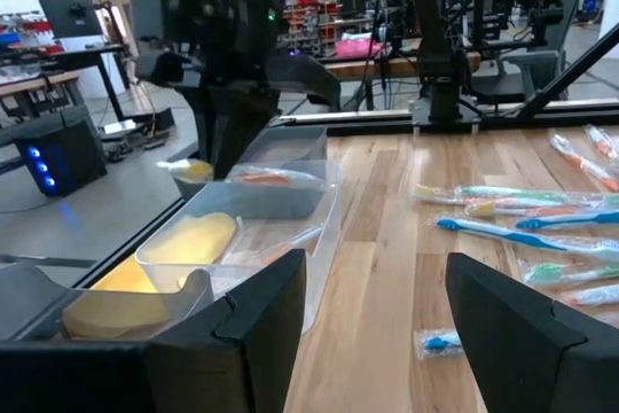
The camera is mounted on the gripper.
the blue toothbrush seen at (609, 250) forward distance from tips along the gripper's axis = 20.2 cm
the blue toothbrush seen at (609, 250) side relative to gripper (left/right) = Right
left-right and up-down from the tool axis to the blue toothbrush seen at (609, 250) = Right 22.5 cm, then down 9.1 cm
